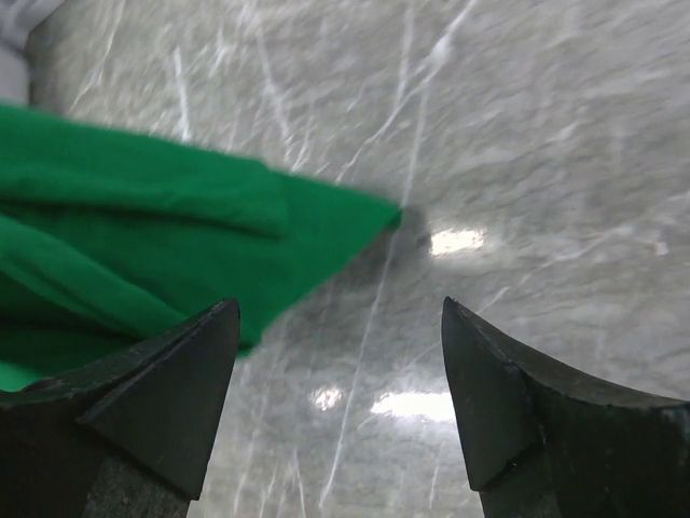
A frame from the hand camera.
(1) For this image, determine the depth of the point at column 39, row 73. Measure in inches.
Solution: About 22.7 in
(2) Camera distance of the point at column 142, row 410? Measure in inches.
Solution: About 3.3 in
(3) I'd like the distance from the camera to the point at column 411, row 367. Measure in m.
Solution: About 0.295 m
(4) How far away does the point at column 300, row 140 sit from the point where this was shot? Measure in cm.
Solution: About 34.9 cm
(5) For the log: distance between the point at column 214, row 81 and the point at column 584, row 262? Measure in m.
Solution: About 0.355 m
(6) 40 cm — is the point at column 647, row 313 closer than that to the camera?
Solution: Yes
